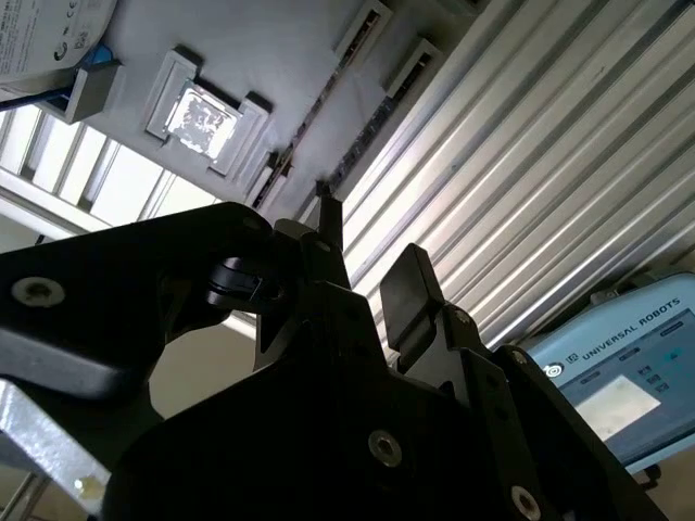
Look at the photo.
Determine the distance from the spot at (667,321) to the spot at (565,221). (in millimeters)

roughly 114 mm

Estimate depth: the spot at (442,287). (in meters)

roughly 0.351 m

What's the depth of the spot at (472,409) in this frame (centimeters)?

roughly 8.2 cm

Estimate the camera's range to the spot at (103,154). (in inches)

roughly 11.3 in

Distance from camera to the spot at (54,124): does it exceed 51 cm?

no

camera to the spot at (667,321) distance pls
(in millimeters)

roughly 330 mm

